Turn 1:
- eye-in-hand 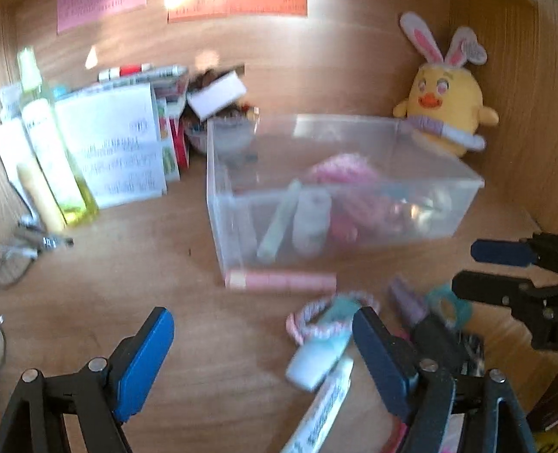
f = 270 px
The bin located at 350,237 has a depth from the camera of 21.2 centimetres.
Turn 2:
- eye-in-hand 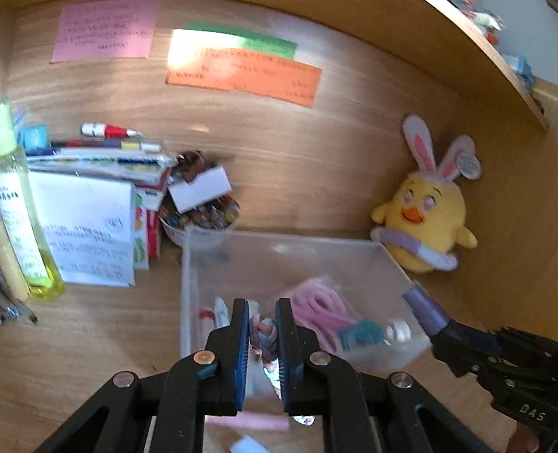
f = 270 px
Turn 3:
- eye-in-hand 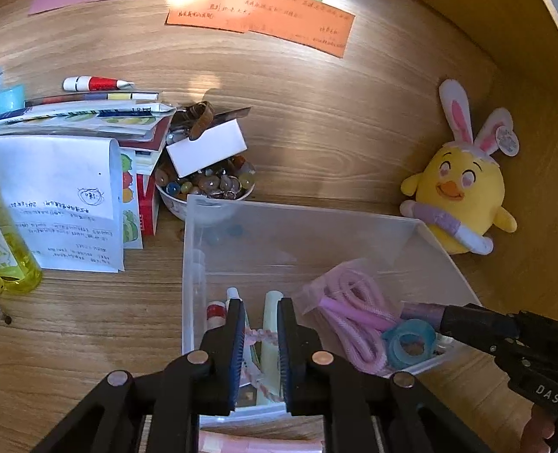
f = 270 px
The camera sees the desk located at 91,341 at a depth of 15.3 centimetres.
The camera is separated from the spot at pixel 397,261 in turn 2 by 43.4 centimetres.
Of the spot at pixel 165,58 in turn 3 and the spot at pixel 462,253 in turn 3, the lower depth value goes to the spot at pixel 165,58 in turn 3.
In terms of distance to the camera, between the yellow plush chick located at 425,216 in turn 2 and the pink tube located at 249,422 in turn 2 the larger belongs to the yellow plush chick.
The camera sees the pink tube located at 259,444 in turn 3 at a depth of 12.5 centimetres.
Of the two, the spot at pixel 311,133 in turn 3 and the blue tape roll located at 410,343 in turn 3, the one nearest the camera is the blue tape roll located at 410,343 in turn 3.
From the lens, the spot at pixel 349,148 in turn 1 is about 32.6 centimetres away.
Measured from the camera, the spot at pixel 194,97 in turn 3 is 26.5 centimetres away.
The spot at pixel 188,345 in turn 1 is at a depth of 15.8 centimetres.
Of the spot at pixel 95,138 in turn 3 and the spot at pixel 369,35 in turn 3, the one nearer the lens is the spot at pixel 95,138 in turn 3.
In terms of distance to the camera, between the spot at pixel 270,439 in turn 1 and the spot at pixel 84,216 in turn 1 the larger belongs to the spot at pixel 84,216 in turn 1.
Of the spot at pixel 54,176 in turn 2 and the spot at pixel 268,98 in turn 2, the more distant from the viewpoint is the spot at pixel 268,98 in turn 2.
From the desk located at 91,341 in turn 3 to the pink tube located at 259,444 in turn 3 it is 14.7 centimetres.
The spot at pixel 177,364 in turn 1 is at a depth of 14.7 centimetres.
